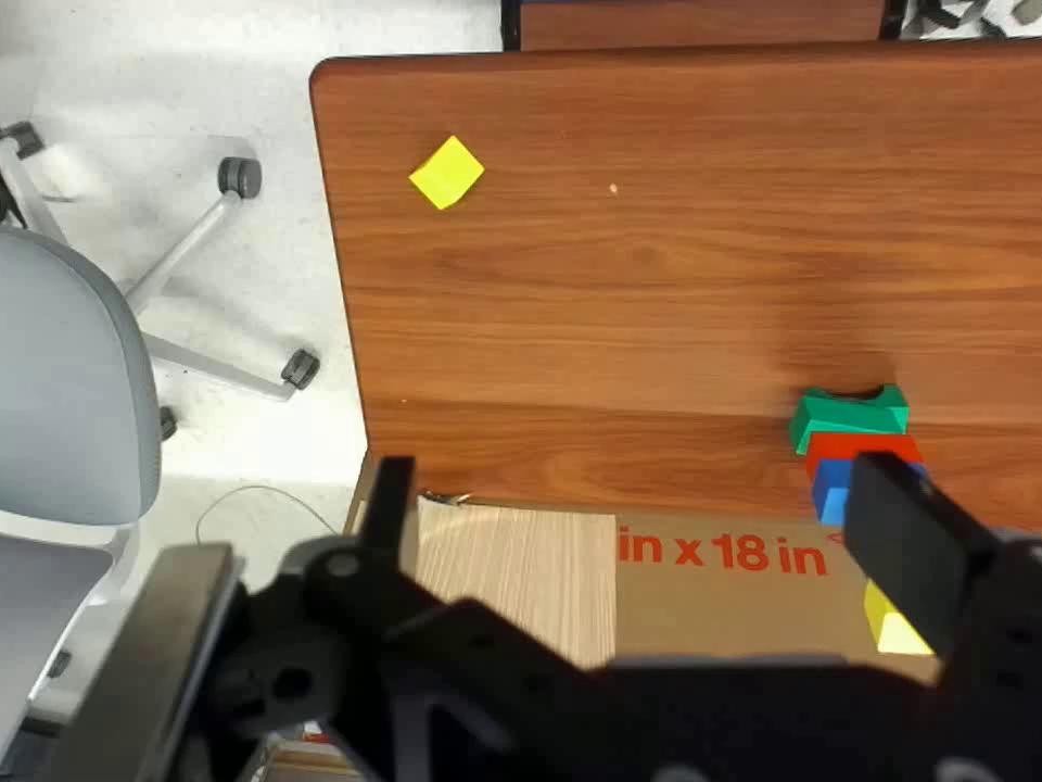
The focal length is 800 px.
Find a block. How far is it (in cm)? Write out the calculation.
Location: (446, 175)
Endpoints: (425, 196), (470, 152)
Span in the image = sqrt((470 - 425)^2 + (196 - 152)^2) = 63 px
Physical span: about 4.1 cm
Distance from the camera = focal length * physical span / span in the image = 800 * 4.1 / 63 = 52.1 cm
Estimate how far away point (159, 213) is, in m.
1.382
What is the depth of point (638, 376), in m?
0.580
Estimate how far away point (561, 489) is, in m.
0.649
